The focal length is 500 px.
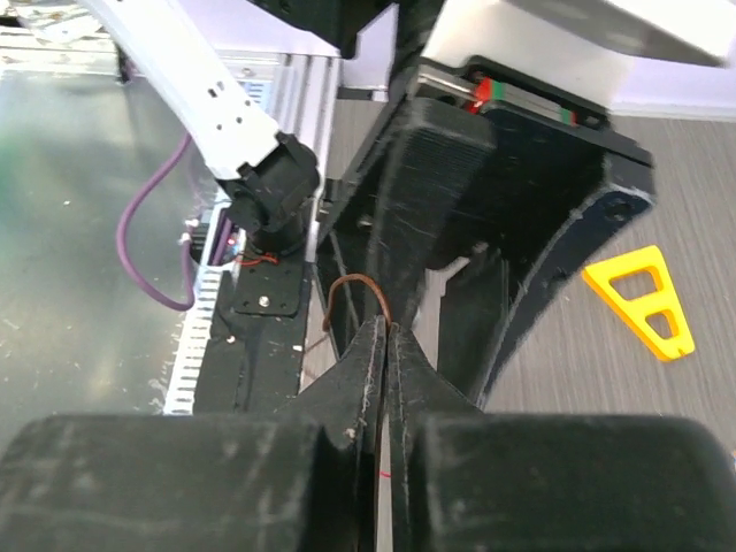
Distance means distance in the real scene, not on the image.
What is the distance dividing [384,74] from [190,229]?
371 millimetres

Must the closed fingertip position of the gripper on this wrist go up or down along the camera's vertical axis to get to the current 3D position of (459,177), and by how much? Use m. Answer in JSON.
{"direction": "up", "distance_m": 0.044}

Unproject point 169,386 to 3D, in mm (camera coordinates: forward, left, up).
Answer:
(507, 198, -111)

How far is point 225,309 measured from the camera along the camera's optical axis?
21.44 inches

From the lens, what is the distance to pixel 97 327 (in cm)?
53.9

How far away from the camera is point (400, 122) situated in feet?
0.430

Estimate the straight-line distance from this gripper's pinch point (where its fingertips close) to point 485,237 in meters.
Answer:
0.065

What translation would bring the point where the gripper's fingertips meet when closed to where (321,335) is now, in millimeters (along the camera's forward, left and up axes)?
(383, 54, -46)

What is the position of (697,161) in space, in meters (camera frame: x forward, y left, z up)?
(0.638, -0.442, 0.154)

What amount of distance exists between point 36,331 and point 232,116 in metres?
0.323

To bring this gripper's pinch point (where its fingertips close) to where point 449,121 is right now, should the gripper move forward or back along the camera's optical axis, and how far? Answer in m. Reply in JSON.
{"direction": "back", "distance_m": 0.024}

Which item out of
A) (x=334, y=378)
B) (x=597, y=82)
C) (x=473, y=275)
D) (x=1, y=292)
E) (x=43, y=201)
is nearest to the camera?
(x=334, y=378)

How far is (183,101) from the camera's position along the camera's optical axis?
41.1 cm

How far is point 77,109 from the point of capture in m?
0.686

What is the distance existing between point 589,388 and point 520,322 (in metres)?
0.388

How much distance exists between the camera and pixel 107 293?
1.828ft

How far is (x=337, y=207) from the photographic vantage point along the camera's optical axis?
0.188m

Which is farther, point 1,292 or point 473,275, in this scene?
point 1,292

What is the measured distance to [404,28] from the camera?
7.55 inches

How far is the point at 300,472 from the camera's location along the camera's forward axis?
0.036 meters

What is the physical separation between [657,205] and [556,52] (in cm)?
56.8

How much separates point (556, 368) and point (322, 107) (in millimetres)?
454

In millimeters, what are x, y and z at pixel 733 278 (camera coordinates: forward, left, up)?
(556, -429, -3)

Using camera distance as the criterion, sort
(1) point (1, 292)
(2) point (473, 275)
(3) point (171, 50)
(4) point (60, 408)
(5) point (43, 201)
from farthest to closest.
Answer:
(5) point (43, 201) → (1) point (1, 292) → (4) point (60, 408) → (3) point (171, 50) → (2) point (473, 275)

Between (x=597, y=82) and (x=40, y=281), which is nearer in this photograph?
(x=597, y=82)

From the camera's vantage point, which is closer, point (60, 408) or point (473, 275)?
point (473, 275)

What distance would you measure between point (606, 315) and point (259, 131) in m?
0.410
